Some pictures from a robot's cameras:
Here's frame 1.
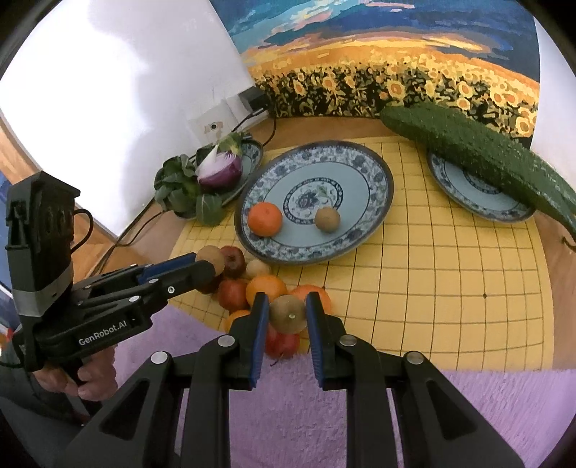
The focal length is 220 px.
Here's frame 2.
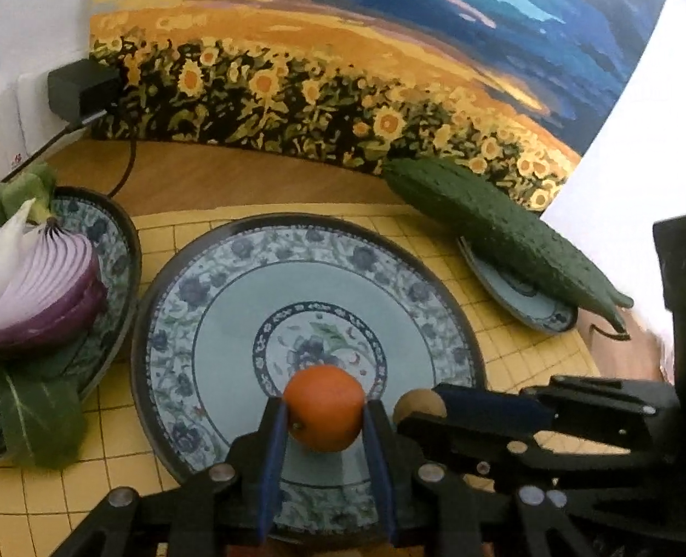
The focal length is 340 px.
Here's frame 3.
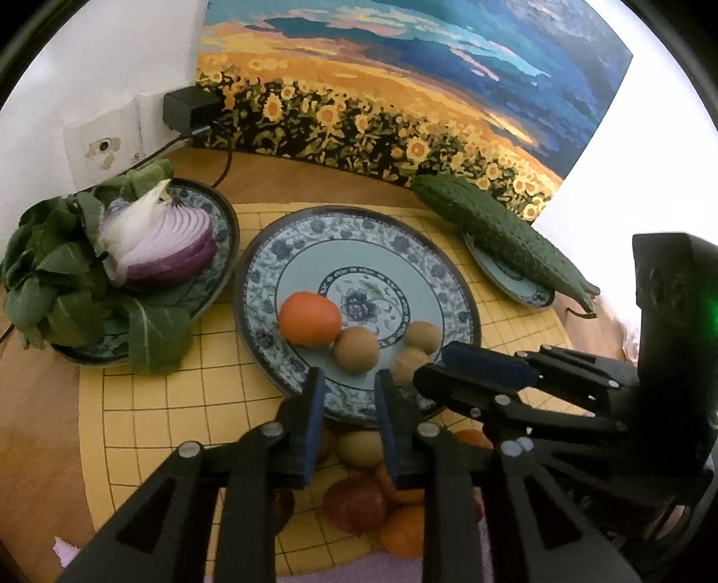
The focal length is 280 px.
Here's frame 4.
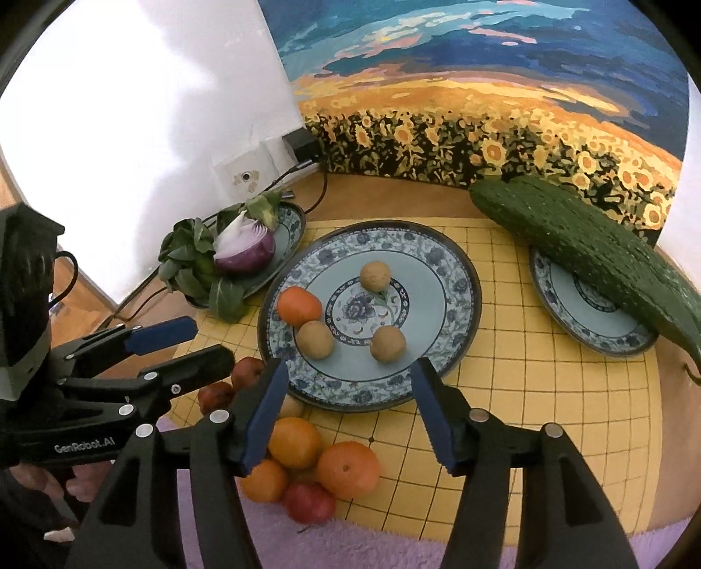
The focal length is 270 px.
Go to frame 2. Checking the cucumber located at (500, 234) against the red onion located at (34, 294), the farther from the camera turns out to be the cucumber.
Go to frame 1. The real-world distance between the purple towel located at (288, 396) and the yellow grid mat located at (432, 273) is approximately 15.0 cm.
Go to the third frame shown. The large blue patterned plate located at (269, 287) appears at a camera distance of 17.6 cm.
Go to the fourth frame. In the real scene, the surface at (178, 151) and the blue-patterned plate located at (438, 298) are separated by 41.7 cm, point to point.
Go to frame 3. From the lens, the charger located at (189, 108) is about 18.3 cm away.
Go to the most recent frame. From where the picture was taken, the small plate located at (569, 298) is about 16.1 cm away.
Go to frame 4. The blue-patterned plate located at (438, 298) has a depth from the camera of 19.8 cm.
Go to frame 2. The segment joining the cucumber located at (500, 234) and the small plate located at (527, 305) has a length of 7.1 cm.
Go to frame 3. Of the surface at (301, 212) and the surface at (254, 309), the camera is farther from the surface at (301, 212).
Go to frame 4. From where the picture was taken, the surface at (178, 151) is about 30.9 cm away.
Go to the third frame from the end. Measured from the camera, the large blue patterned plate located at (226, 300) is 16.4 cm away.
